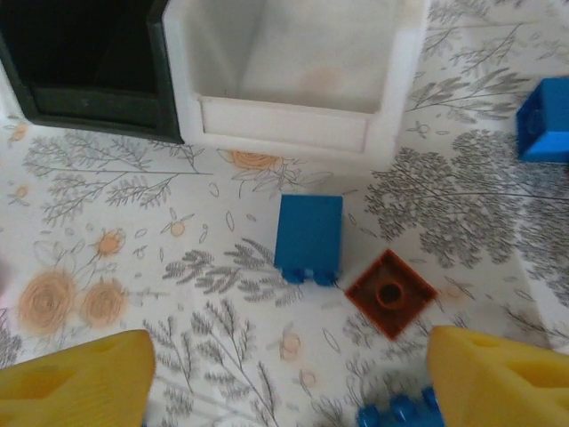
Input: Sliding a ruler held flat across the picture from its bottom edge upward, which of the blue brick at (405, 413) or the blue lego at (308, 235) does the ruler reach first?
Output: the blue brick
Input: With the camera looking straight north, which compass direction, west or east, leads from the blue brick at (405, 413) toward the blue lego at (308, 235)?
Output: west
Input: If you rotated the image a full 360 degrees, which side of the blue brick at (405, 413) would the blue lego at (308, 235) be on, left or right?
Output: left
